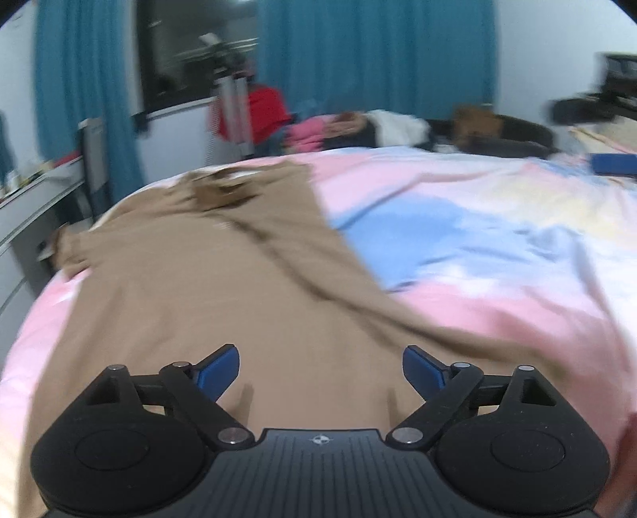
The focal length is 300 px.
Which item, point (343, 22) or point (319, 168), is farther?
point (343, 22)

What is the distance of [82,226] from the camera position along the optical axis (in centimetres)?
115.4

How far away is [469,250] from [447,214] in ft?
0.314

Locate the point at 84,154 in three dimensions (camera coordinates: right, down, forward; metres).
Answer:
(-0.984, -0.514, 0.860)

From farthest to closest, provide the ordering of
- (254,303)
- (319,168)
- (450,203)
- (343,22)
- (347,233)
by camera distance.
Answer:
(343,22), (319,168), (450,203), (347,233), (254,303)

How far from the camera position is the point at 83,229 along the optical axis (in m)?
1.113

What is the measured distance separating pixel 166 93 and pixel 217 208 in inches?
62.38

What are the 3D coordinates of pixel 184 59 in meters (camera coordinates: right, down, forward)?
(-0.835, -1.332, 1.310)

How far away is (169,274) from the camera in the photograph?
0.302m

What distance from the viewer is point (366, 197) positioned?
45.3 centimetres

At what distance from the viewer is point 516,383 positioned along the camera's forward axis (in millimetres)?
75

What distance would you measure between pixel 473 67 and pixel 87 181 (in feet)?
7.589

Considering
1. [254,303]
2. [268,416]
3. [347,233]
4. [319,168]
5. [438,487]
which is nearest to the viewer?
[438,487]

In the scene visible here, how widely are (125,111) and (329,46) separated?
3.861 ft

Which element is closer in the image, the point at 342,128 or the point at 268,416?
the point at 268,416

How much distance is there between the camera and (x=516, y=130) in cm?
135.1

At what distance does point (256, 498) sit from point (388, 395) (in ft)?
0.497

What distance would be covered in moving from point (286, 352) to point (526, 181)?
66.9 cm

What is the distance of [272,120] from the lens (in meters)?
1.205

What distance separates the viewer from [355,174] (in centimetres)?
51.3

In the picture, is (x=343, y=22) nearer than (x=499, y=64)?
Yes

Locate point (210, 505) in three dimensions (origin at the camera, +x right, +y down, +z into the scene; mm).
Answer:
(-20, 41, 39)

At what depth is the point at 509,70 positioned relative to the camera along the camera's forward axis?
1.334 m
